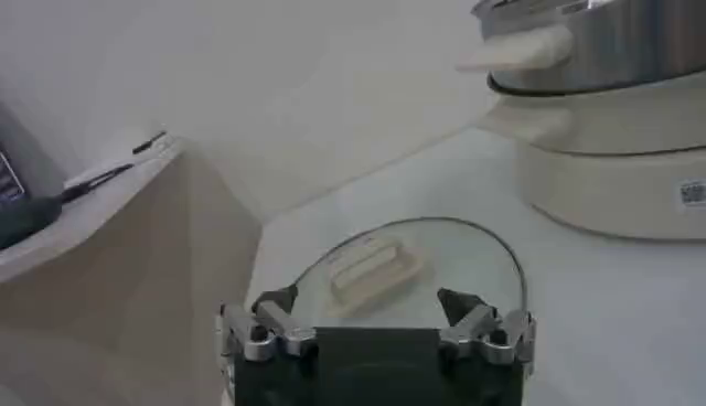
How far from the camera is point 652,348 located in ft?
0.816

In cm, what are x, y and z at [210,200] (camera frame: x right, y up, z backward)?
(-26.2, 0.6, -67.9)

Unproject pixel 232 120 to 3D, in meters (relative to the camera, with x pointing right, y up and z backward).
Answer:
(-0.204, 0.142, -0.626)

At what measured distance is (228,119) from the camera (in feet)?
2.051

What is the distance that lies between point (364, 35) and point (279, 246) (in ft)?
1.231

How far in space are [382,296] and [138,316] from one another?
0.619 m

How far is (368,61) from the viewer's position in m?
0.615

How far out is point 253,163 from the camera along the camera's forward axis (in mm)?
663

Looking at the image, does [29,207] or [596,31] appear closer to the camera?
[596,31]

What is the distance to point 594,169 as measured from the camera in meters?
0.305

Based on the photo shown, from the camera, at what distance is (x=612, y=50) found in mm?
243

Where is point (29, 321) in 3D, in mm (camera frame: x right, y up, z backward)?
(-638, -234, -718)

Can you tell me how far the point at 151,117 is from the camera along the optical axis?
0.606m

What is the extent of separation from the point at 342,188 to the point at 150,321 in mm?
495

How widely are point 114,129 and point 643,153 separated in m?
0.707

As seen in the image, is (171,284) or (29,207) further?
(171,284)

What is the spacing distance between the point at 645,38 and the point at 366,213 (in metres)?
0.399

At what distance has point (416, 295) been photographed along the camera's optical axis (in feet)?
1.263

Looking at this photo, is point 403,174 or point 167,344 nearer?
point 403,174

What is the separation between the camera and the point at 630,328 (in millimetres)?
265

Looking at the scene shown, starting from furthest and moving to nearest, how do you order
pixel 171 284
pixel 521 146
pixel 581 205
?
pixel 171 284, pixel 521 146, pixel 581 205

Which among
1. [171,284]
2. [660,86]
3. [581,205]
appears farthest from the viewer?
[171,284]

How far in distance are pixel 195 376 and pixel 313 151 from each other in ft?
1.982
